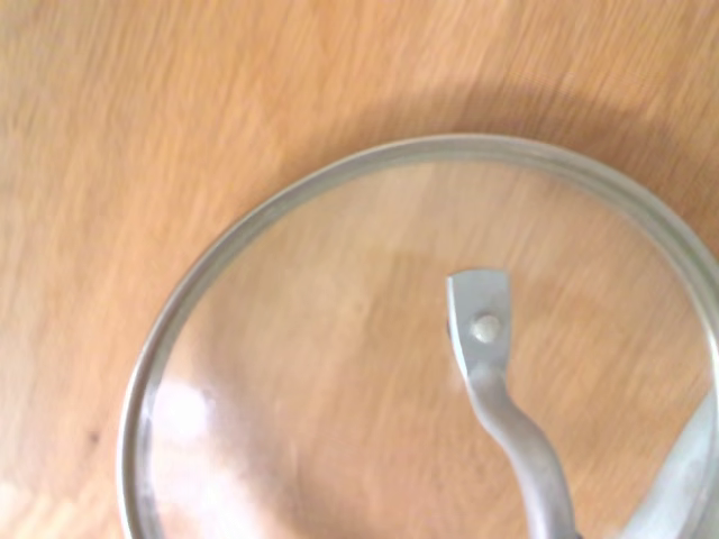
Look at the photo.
Input: Tell me if the surface at x=467, y=207 is beyond 40 centimeters from the camera. (yes/no)
Output: no
Input: What is the true 3D distance from the surface at x=179, y=101 to the surface at x=585, y=109?
Output: 9.6 centimeters
Input: What's the range from the camera to the surface at x=466, y=514?
Output: 19.1 centimeters
Input: depth from camera for the surface at x=163, y=153
Output: 16.3 centimeters
Input: If you stretched a string from the surface at x=547, y=78 straight to the surface at x=467, y=207, how long would it be?
Output: 3.5 centimeters
Input: How far from the surface at x=411, y=376 is the surface at x=466, y=514?
Output: 4.5 centimeters
Input: is the camera less than 40 centimeters away from the surface at x=547, y=78
(yes/no)
Output: yes
Input: From this vantage point, how far off is the surface at x=585, y=109?
Output: 16.2 centimeters
